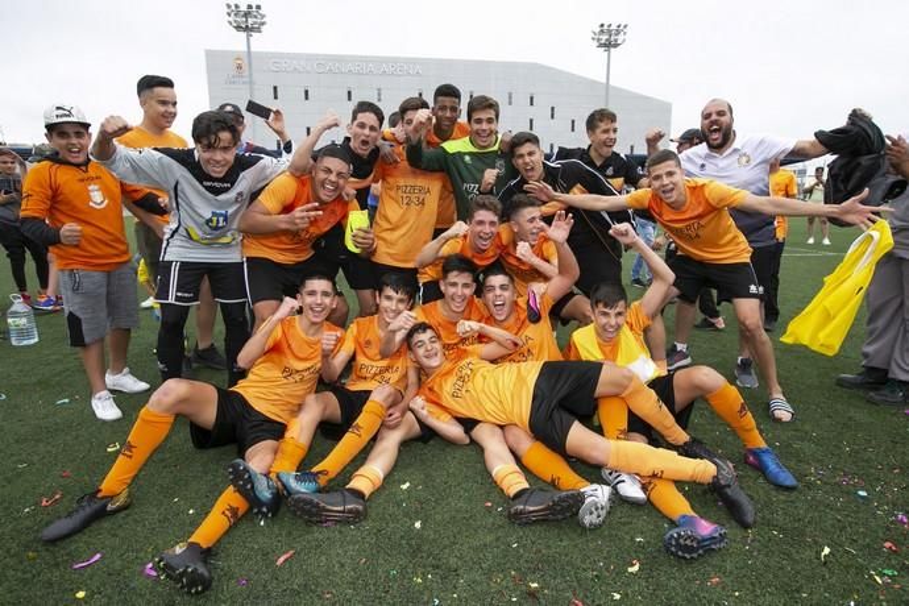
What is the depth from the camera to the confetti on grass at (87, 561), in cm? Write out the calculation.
Edges: (72, 569), (102, 554)
Real size across the line of sight ≈ 14.7 cm
Apparent size = √((102 - 72)² + (569 - 554)²) = 34 px
Focal length ≈ 520 px
Depth = focal length · real size / apparent size = 520 · 14.7 / 34 = 224.8 cm
